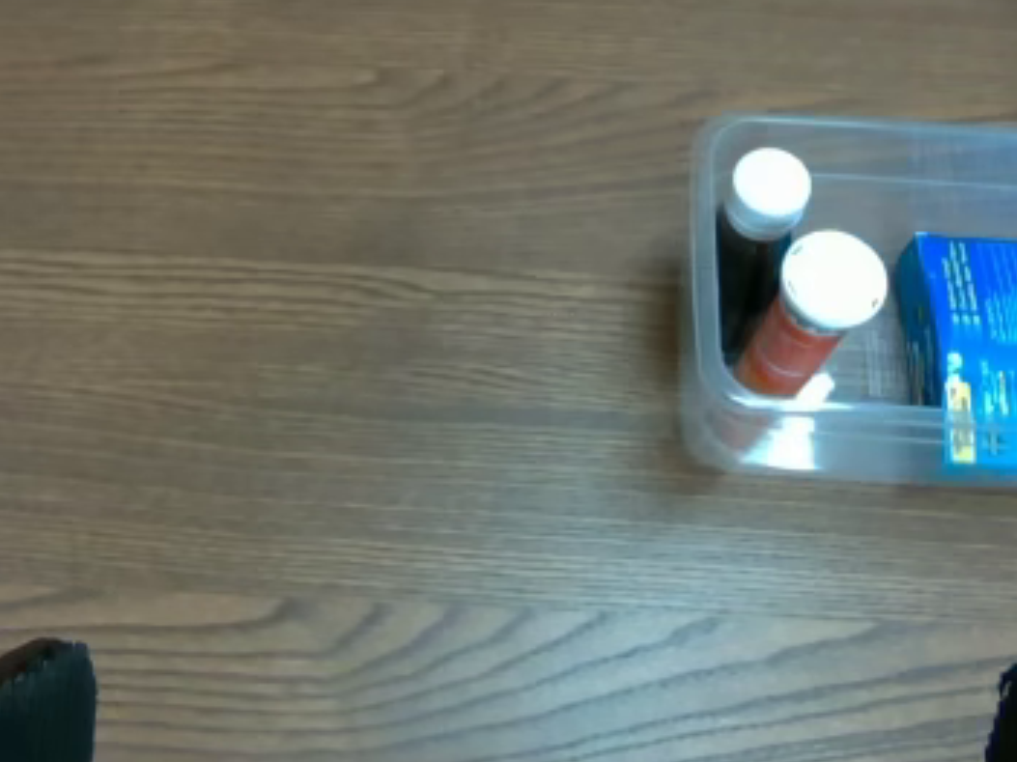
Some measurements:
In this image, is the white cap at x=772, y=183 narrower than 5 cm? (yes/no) Yes
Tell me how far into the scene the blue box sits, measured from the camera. 42.5 cm
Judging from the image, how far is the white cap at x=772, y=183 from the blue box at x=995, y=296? 14.7 cm
